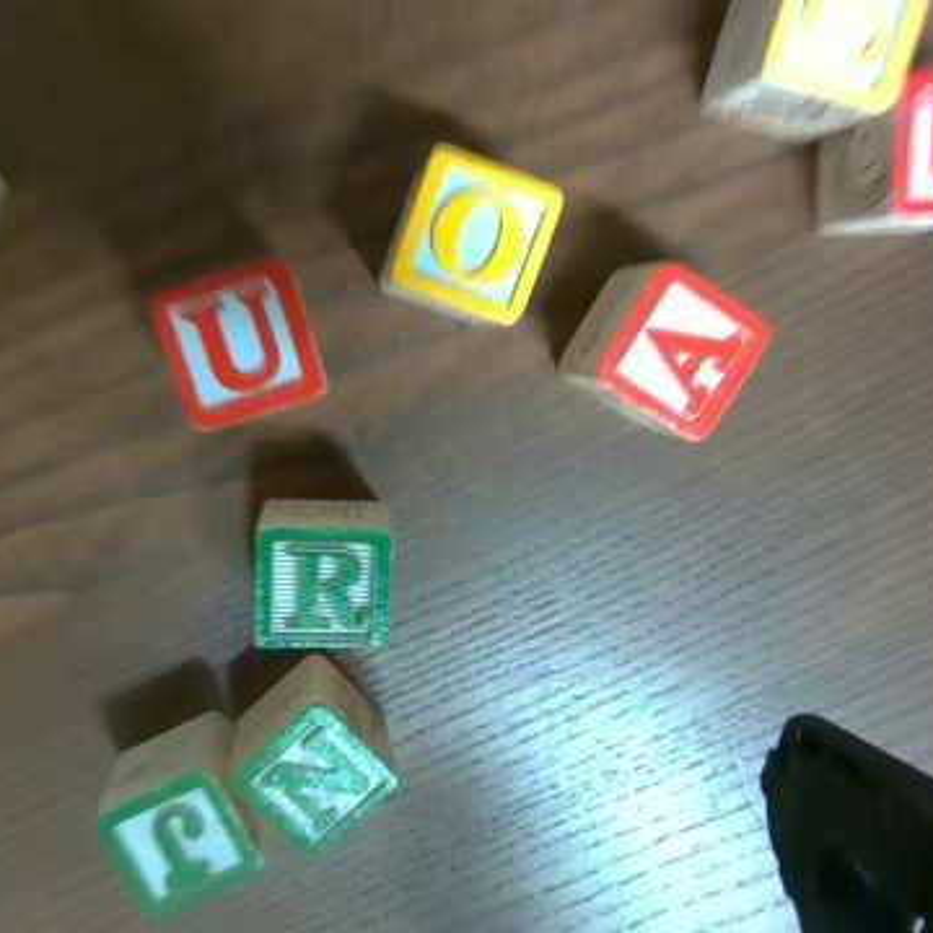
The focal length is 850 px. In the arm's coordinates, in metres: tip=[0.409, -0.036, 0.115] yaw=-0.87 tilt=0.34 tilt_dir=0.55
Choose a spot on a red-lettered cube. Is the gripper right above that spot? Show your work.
Red-lettered cube: at (667, 348)
Spot straight below the gripper: (326, 570)
Error right in the image: about 0.073 m
Error up in the image: about 0.049 m
Image right, in the arm's axes = (cos(yaw), sin(yaw)) = (cos(-0.87), sin(-0.87)) = (0.645, -0.764)
Image up, in the arm's axes = (-sin(yaw), cos(yaw)) = (0.764, 0.645)
Move = error right * image right + error up * image up = 0.073 * (0.645, -0.764) + 0.049 * (0.764, 0.645) = (0.085, -0.024) m
New position = tip + move = (0.409, -0.036) + (0.085, -0.024) = (0.494, -0.060) m
Distance to move = sqrt(0.085^2 + (-0.024)^2) = 0.088 m
Lined up (within 0.02 m)? 0.088 >= 0.02, so no
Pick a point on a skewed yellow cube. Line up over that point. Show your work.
Skewed yellow cube: at (483, 211)
Spot straight below the gripper: (326, 570)
Error right in the image: about 0.032 m
Error up in the image: about 0.078 m
Image right, in the arm's axes = (cos(yaw), sin(yaw)) = (cos(-0.87), sin(-0.87)) = (0.645, -0.764)
Image up, in the arm's axes = (-sin(yaw), cos(yaw)) = (0.764, 0.645)
Move = error right * image right + error up * image up = 0.032 * (0.645, -0.764) + 0.078 * (0.764, 0.645) = (0.080, 0.026) m
New position = tip + move = (0.409, -0.036) + (0.080, 0.026) = (0.489, -0.010) m
Distance to move = sqrt(0.080^2 + 0.026^2) = 0.084 m
Lined up before moving (within 0.02 m)? 0.084 >= 0.02, so no
